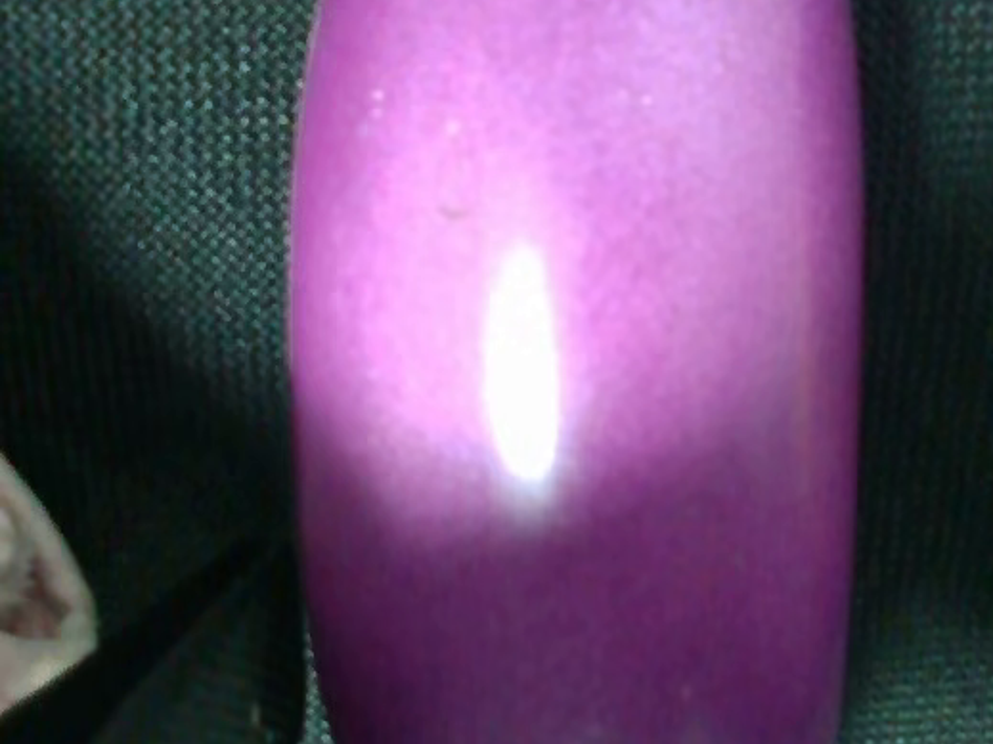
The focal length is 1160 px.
Question: Which gripper-frame move puts the fingers right at the shiny purple eggplant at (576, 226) in mm? Number only. Use signs: + is right and up and forward.
Answer: -7, +49, -19

